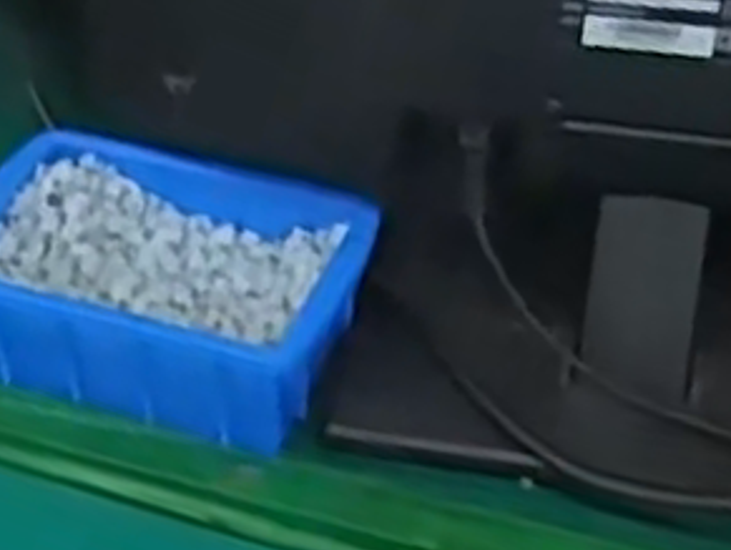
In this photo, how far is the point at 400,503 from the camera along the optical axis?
1.752 feet

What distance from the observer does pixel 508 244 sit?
559 mm

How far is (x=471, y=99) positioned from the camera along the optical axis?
1.770 ft

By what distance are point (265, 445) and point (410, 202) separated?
10.4 centimetres

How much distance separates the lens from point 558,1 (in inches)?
19.91

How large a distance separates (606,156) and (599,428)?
0.098m

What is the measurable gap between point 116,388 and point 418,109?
0.484ft

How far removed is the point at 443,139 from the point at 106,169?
0.464ft

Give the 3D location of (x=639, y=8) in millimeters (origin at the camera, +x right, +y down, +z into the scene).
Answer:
(86, -84, 502)

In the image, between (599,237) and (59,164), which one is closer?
(599,237)

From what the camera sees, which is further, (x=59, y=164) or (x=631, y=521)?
(x=59, y=164)

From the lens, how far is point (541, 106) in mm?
527

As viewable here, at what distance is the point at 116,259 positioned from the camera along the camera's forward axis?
59.0 centimetres

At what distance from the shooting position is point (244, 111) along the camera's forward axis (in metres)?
0.573

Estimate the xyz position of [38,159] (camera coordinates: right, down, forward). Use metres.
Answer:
(-0.127, -0.045, 0.600)

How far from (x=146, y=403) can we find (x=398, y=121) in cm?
13.6

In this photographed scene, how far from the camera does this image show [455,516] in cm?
52.8

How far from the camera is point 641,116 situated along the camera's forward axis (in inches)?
20.45

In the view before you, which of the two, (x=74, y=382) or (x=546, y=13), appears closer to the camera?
(x=546, y=13)

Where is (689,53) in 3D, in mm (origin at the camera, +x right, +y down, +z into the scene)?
(103, -70, 506)
